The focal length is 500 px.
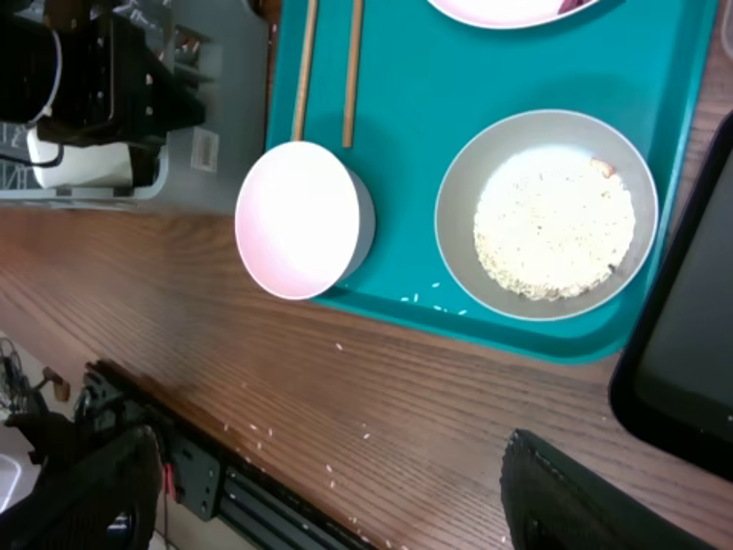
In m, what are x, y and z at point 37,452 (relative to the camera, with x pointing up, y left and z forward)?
(-0.141, 0.261, 0.371)

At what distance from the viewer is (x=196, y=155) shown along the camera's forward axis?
40.0 centimetres

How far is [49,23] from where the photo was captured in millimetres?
275

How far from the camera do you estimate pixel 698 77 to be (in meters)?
0.279

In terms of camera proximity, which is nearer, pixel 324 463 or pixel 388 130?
pixel 388 130

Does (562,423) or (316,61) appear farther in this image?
(316,61)

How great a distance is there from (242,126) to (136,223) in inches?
7.94

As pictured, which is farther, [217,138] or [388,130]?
[217,138]

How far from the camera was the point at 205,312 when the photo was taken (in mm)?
493

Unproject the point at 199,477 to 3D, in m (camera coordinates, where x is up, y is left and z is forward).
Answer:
(-0.196, 0.162, 0.468)

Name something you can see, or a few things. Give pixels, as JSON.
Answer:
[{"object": "white cup", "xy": [89, 153]}]

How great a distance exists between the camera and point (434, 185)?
1.202 ft

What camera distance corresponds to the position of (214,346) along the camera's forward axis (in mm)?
487

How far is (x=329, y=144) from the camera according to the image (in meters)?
0.411

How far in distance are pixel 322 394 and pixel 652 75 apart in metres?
0.323

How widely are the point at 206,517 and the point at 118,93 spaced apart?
1.270ft

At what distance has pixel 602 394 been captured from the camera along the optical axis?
31.7 cm

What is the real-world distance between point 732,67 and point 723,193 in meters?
0.068
